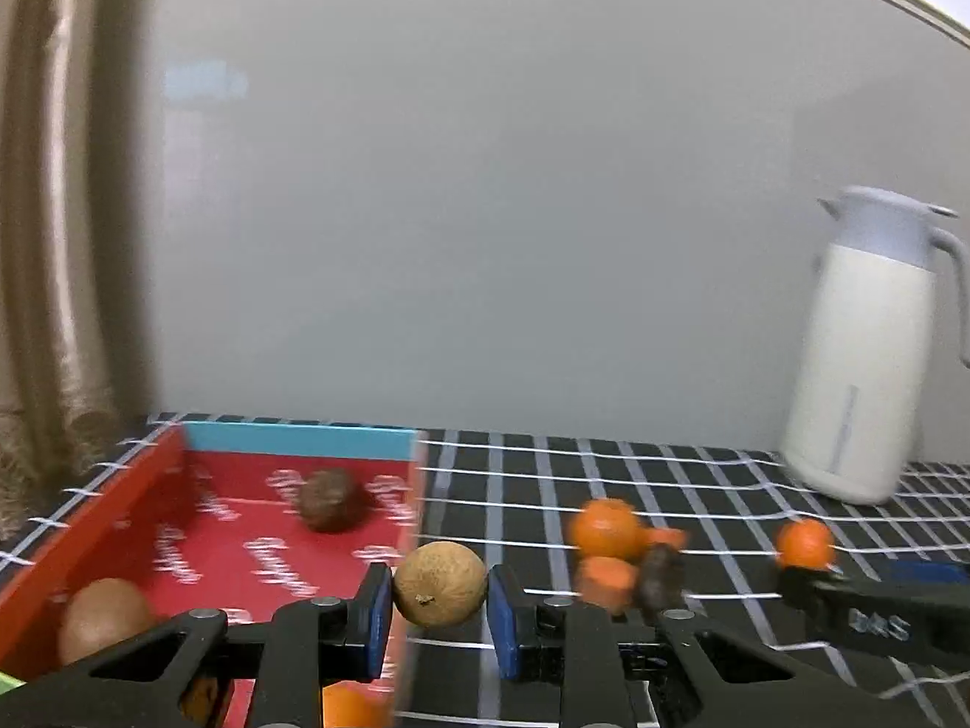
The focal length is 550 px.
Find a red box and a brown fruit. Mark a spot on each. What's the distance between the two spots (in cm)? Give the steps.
Red box: pixel (110, 504), depth ≈ 25.6 cm
Brown fruit: pixel (330, 500), depth ≈ 32.2 cm
Gap in the image plane ≈ 11.1 cm
Depth gap = 32.2 − 25.6 = 6.6 cm
Distance = √(gap in the image plane² + depth gap²) = √(11.1² + 6.6²) = 12.9 cm
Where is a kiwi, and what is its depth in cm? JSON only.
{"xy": [102, 619], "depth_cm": 18.4}
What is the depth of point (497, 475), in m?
0.42
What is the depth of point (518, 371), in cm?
50.7
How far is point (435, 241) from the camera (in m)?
0.47
